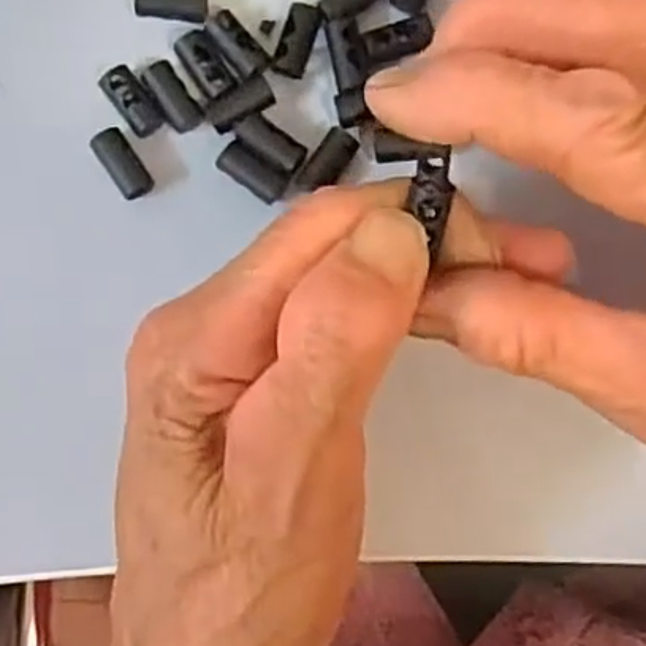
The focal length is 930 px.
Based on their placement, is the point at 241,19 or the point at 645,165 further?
the point at 241,19

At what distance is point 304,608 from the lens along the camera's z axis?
0.571ft

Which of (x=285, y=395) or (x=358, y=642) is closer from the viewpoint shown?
(x=285, y=395)

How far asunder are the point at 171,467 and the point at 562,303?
0.272 feet

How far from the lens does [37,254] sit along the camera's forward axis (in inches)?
22.45

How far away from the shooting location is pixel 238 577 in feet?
0.559

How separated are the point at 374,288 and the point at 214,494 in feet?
0.159

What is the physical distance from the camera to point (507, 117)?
0.530 feet

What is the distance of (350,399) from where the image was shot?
0.170 meters

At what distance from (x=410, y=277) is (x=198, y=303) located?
0.142 feet

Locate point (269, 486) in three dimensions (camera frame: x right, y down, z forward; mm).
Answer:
(-10, 29, 168)

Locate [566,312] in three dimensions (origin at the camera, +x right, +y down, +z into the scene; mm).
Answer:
(48, -2, 183)

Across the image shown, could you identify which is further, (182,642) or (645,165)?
(182,642)

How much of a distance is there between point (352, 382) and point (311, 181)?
0.275 feet

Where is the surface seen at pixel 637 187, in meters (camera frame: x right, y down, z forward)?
(0.053, -0.023, 0.156)

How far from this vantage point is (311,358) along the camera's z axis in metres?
0.169

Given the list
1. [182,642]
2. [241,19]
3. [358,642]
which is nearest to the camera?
[182,642]

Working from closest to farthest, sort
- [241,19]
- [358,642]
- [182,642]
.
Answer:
[182,642]
[241,19]
[358,642]

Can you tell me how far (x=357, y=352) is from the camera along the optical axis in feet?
0.556

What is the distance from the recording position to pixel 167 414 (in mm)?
182

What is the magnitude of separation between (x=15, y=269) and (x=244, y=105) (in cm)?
36.4

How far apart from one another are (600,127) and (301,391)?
0.069 metres

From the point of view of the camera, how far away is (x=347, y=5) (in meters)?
0.235
